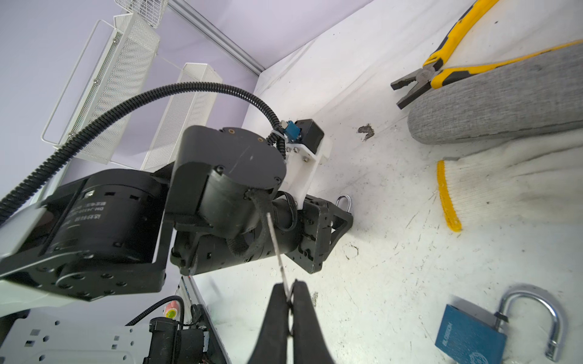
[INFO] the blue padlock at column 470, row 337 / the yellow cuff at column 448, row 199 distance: 11 centimeters
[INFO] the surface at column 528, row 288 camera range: 16 centimeters
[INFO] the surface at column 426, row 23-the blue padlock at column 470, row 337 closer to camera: the blue padlock at column 470, row 337
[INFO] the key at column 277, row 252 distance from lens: 14 centimeters
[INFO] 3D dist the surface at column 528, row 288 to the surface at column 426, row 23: 32 centimeters
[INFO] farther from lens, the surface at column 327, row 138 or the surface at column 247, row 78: the surface at column 247, row 78
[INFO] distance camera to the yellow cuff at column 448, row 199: 21 centimeters
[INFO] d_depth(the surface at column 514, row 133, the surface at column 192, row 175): 6 centimeters
